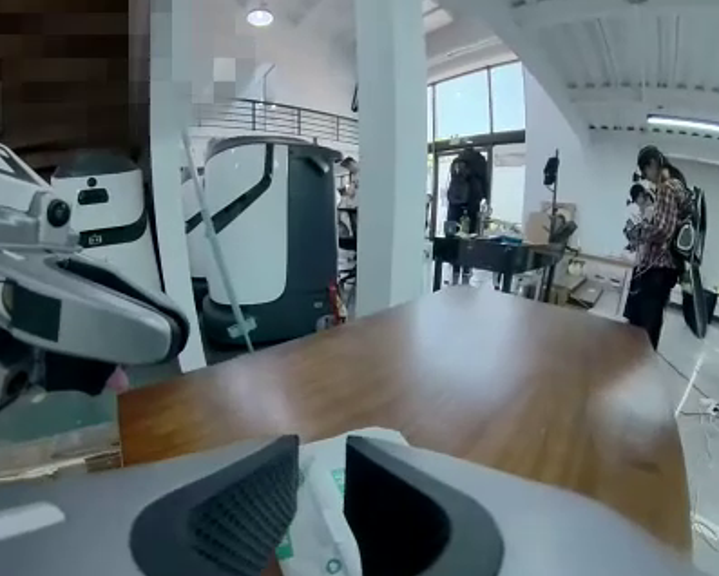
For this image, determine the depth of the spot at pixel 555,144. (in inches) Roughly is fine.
173 inches
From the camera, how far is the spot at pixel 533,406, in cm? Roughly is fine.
32 centimetres
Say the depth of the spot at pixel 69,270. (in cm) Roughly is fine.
10 centimetres
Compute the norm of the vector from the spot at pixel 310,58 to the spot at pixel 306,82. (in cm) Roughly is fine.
64 centimetres
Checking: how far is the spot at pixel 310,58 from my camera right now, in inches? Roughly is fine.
227 inches
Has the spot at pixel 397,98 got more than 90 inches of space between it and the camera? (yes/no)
no
